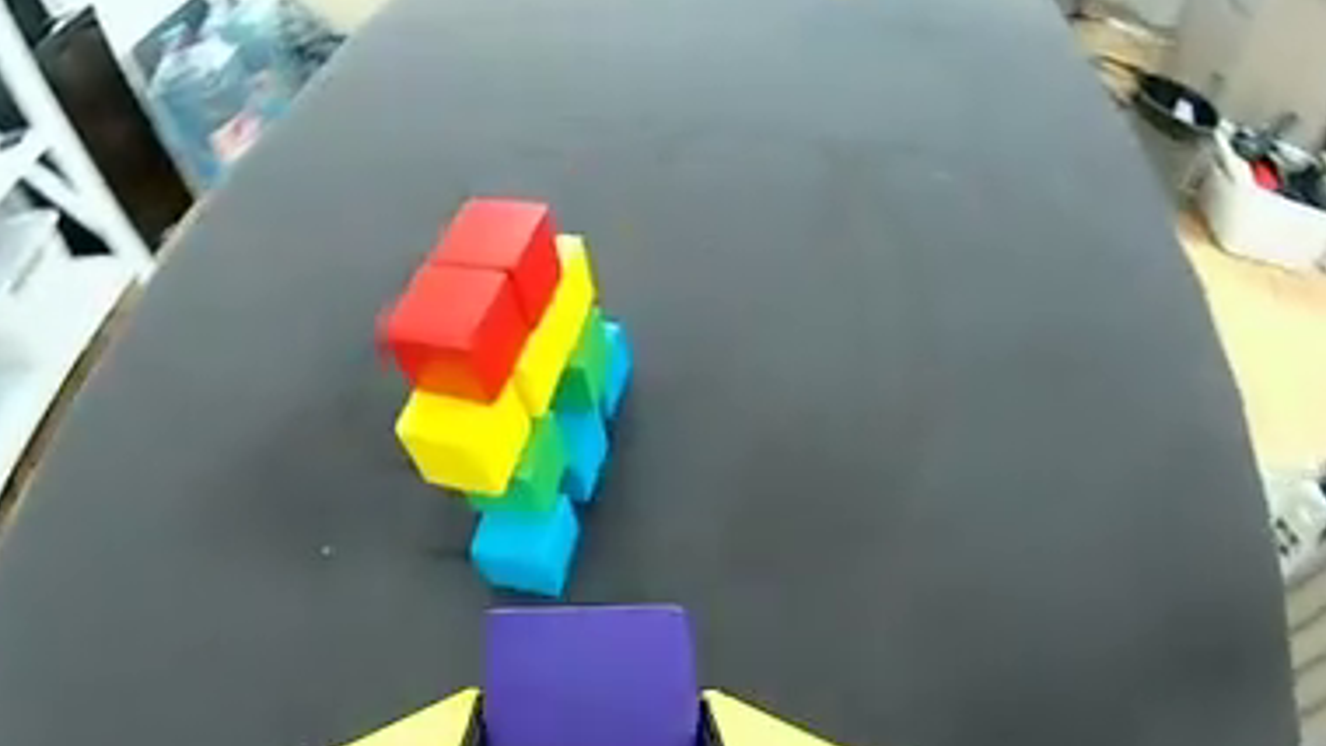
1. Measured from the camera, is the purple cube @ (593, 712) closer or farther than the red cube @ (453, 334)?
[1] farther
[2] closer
2
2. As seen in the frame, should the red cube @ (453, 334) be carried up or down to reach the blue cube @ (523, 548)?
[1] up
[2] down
2
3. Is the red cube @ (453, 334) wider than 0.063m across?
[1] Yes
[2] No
2
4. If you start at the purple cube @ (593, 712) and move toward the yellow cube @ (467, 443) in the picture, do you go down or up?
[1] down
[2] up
2
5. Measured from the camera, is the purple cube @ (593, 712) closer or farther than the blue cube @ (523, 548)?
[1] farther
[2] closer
2
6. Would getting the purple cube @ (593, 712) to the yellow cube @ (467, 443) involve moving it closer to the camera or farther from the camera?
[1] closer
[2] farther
2
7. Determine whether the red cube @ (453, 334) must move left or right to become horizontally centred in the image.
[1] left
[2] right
2
